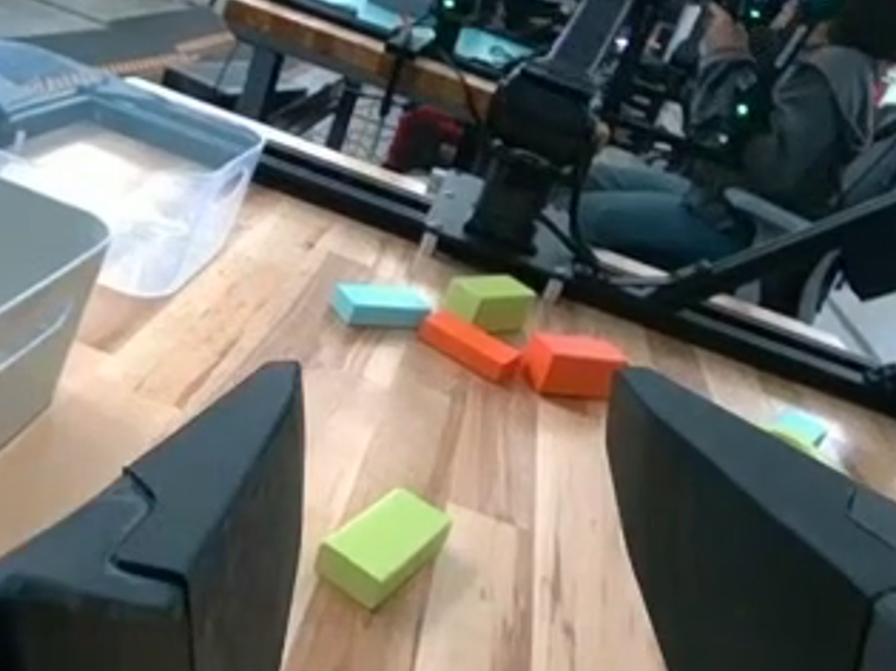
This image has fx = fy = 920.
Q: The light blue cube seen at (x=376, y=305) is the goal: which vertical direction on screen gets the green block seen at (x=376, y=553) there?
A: up
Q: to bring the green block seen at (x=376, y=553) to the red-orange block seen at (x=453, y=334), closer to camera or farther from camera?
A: farther
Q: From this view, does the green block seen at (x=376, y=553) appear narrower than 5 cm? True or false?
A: true
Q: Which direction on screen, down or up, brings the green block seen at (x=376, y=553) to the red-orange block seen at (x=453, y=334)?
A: up
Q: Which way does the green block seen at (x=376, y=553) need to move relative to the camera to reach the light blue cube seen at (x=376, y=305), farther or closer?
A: farther
